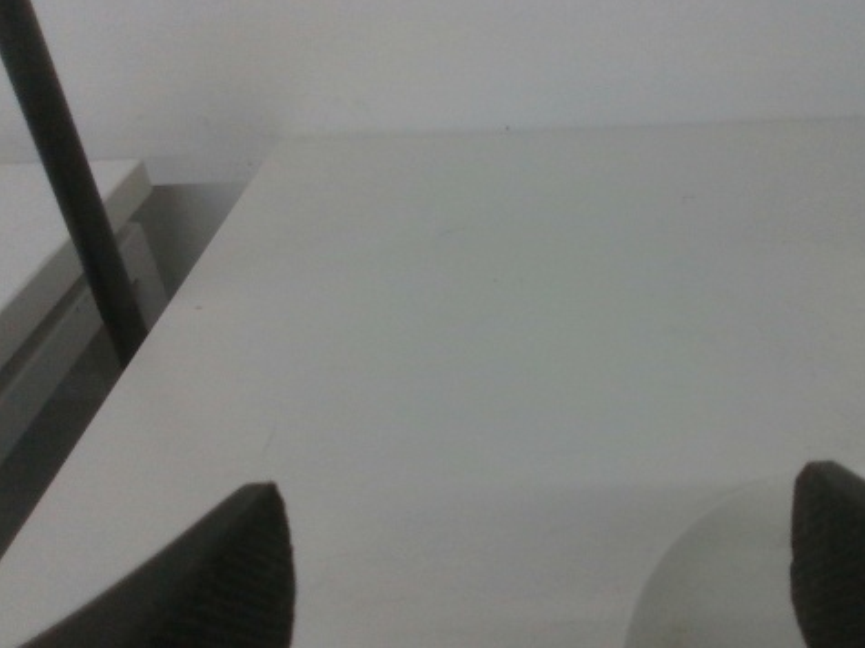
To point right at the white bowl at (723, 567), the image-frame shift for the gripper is down.
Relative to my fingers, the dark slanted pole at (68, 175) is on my left.
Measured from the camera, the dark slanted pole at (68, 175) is 39.2 cm away.
